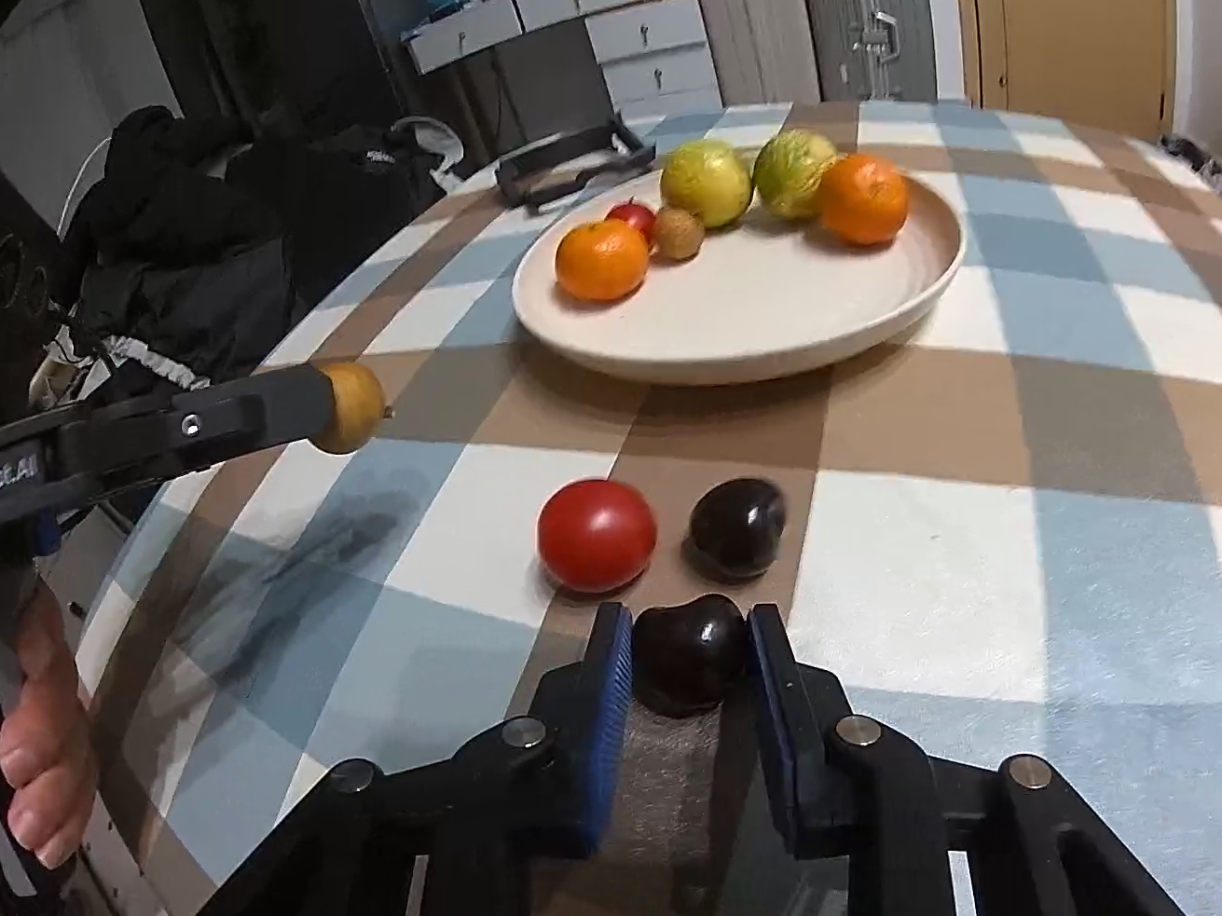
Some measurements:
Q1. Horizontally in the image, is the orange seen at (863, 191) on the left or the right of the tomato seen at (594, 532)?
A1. right

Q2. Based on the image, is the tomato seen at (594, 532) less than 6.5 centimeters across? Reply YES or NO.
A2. YES

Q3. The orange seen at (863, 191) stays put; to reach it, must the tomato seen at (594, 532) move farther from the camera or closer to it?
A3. farther

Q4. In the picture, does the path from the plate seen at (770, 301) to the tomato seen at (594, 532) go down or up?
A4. down

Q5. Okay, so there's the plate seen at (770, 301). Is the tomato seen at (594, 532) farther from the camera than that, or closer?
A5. closer

